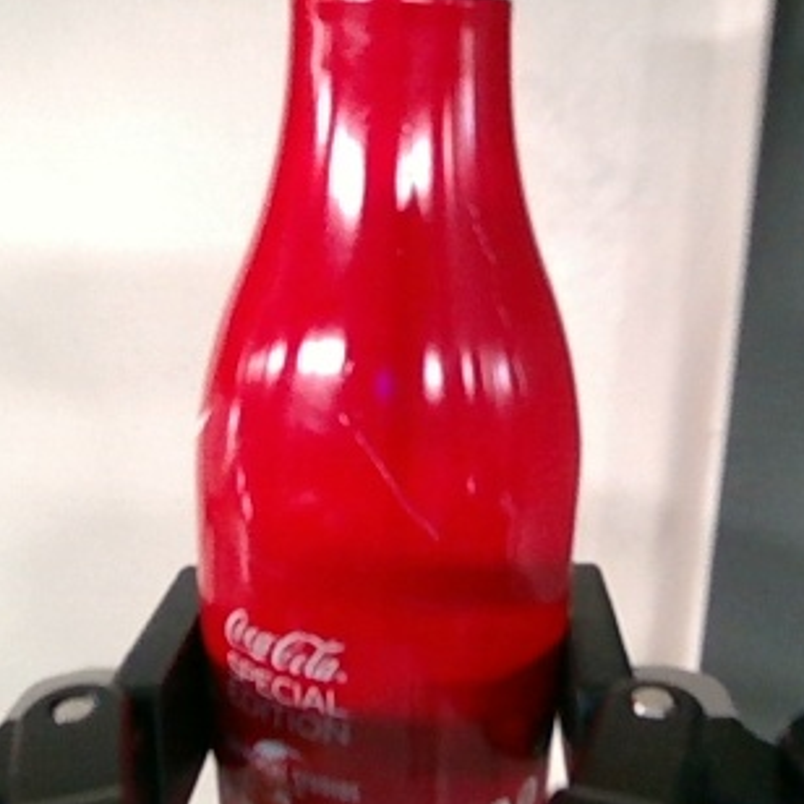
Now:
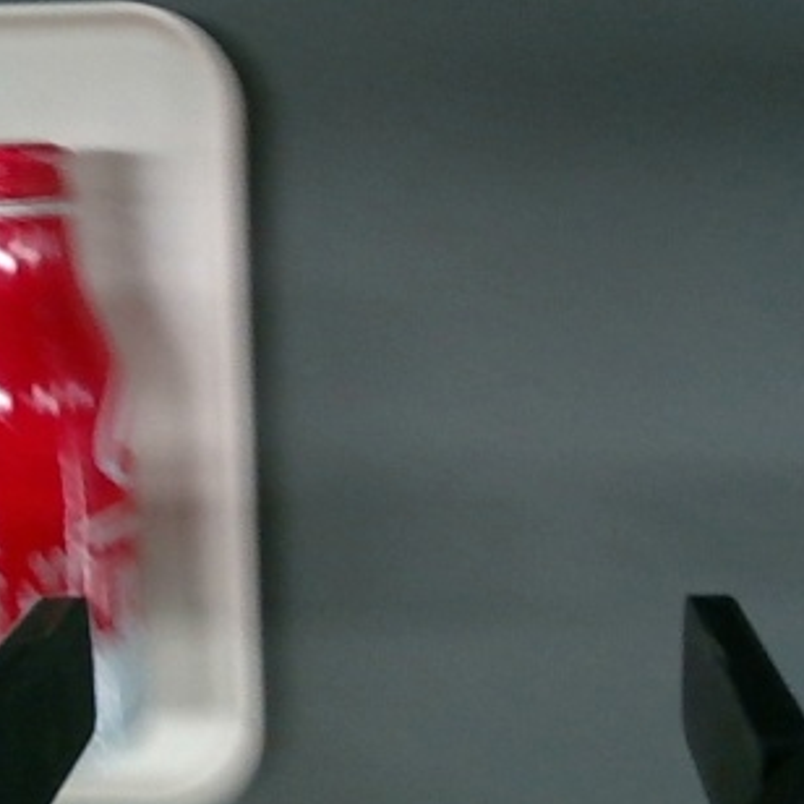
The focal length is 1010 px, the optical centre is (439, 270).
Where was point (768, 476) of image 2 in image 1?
out of view
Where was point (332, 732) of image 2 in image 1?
out of view
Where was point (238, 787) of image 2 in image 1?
out of view
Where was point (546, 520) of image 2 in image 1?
out of view
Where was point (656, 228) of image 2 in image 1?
out of view
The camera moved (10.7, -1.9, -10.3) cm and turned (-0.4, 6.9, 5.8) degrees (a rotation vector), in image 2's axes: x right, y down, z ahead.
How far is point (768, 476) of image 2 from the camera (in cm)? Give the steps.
In image 1: out of view, so can't triangulate
Depth ≈ 32.7 cm
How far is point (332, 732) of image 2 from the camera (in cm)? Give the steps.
In image 1: out of view, so can't triangulate
Depth ≈ 34.4 cm
